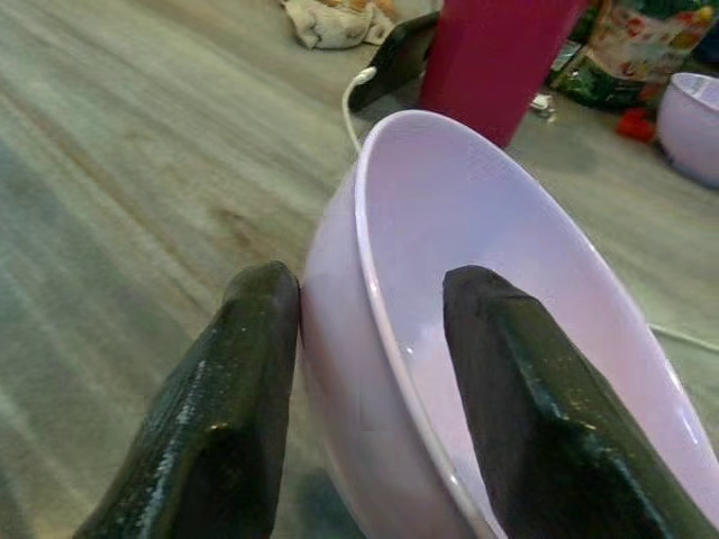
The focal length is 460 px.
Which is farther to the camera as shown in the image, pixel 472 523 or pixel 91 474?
pixel 91 474

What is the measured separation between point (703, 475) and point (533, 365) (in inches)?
5.13

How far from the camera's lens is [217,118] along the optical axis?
1.000 feet

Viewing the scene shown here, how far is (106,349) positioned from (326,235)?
0.111 meters

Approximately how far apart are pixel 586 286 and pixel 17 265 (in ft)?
0.765

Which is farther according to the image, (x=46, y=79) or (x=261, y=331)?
(x=46, y=79)

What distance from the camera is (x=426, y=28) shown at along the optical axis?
1.111ft

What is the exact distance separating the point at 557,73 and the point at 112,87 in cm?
44.1

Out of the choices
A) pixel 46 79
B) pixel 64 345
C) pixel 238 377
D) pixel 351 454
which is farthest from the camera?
pixel 46 79

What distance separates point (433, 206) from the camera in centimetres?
17.7

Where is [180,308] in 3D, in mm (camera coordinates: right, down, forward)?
(-71, 20, 184)

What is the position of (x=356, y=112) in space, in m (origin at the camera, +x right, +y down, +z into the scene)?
(0.000, -0.114, 0.353)

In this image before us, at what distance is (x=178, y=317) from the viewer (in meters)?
0.180

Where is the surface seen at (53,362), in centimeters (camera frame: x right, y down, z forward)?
(-10.5, 3.6, 15.7)

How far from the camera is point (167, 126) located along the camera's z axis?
0.285m

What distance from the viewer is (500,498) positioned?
0.230ft

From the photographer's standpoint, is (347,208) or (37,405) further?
(37,405)

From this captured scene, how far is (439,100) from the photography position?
1.106ft

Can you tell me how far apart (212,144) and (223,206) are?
0.208 ft

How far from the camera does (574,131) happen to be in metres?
0.424

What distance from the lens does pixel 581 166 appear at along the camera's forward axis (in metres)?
0.370

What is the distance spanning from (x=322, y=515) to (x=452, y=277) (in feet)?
0.290

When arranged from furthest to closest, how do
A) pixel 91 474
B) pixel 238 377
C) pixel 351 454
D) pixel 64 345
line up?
pixel 64 345
pixel 91 474
pixel 351 454
pixel 238 377
